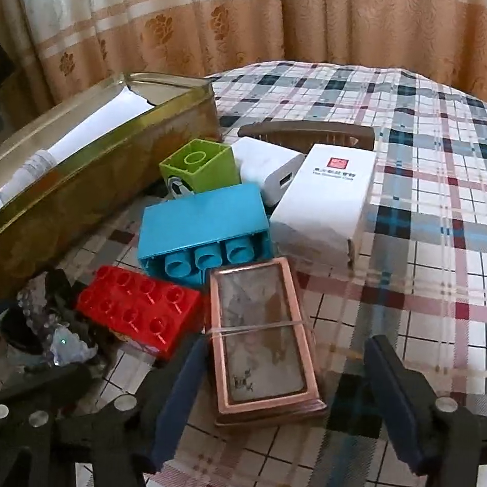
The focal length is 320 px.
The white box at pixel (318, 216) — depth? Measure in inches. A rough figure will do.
The camera is 6 in from the white box at pixel (318, 216).

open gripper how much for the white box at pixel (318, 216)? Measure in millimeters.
Maybe 41 mm.

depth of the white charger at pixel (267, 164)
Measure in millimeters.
Roughly 187 mm from the viewpoint.

